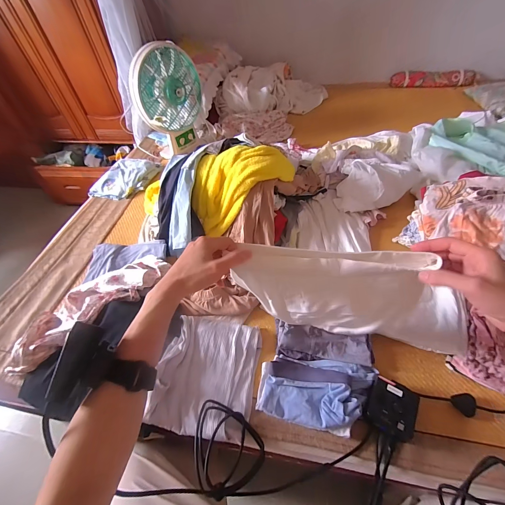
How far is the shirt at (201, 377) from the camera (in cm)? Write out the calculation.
Endpoints: (216, 317), (192, 436)
Real size ≈ 25.6 cm
Apparent size = √((216 − 192)² + (436 − 317)²) = 121 px
Focal length ≈ 260 px
Distance = focal length × real size / apparent size = 260 × 25.6 / 121 = 55.0 cm
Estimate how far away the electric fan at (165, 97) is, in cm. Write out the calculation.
Endpoints: (150, 42), (186, 150)
Real size ≈ 46.0 cm
Apparent size = √((186 − 150)² + (150 − 42)²) = 114 px
Distance = focal length × real size / apparent size = 260 × 46.0 / 114 = 104.9 cm
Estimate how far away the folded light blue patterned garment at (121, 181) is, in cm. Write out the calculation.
Endpoints: (88, 194), (162, 166)
Real size ≈ 32.6 cm
Apparent size = √((162 − 88)² + (194 − 166)²) = 79 px
Distance = focal length × real size / apparent size = 260 × 32.6 / 79 = 107.3 cm
